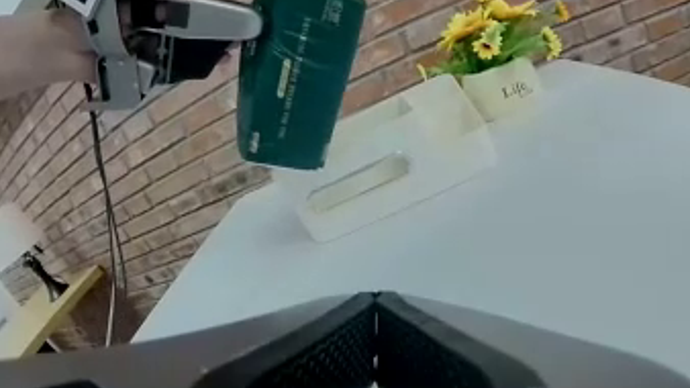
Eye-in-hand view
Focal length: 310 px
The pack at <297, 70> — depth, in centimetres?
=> The camera is 23.6 cm from the pack at <297, 70>.
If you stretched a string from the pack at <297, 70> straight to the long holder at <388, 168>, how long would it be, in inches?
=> Close to 5.9 in.
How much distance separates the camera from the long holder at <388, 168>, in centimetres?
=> Estimated at 33.5 cm.
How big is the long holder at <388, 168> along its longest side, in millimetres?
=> It's 239 mm long.
